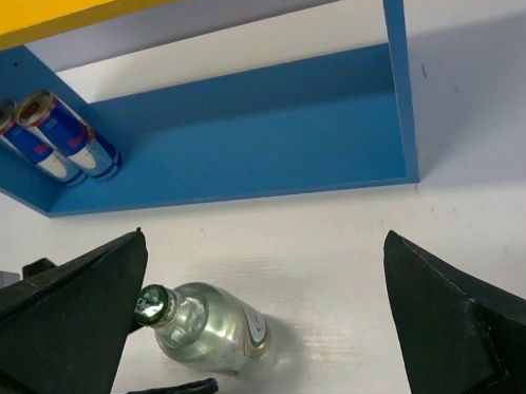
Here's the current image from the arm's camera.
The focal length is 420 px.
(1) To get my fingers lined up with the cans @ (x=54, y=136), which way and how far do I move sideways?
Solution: From here, 26.1cm left.
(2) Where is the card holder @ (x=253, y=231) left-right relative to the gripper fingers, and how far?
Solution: I'd need a view that shows the card holder, and this one doesn't.
